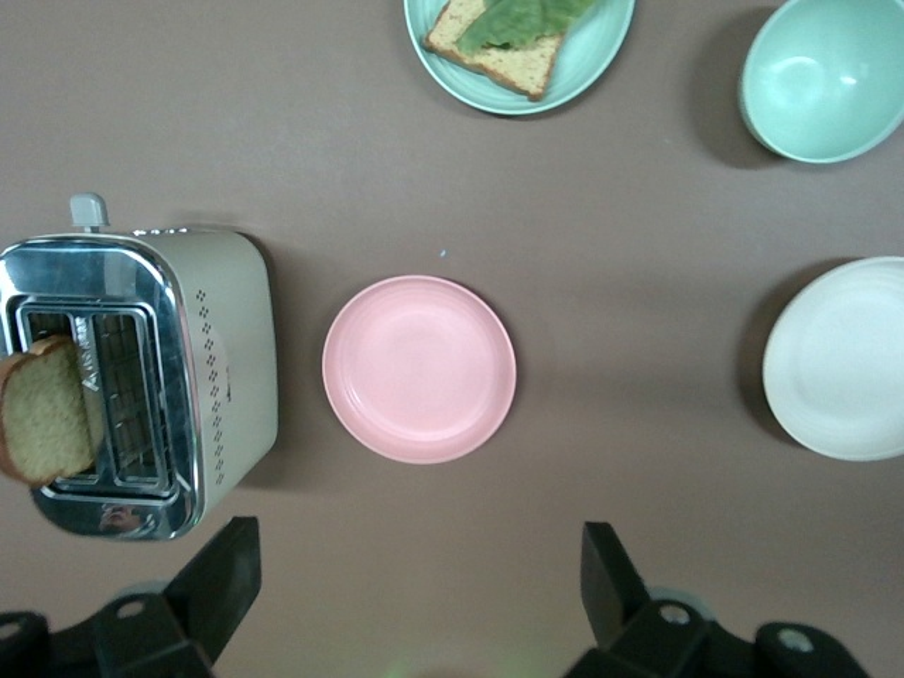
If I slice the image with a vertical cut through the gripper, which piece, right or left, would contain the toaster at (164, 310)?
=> Left
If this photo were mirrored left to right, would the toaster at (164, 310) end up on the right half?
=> Yes
